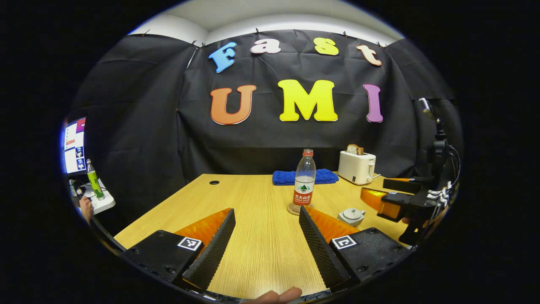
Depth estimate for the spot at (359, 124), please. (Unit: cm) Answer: about 65.3 cm
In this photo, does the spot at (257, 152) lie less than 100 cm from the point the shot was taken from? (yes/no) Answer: yes
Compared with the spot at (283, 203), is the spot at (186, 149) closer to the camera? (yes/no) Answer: no
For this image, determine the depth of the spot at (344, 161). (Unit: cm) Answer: about 61.5 cm
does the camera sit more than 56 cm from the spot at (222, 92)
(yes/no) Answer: yes
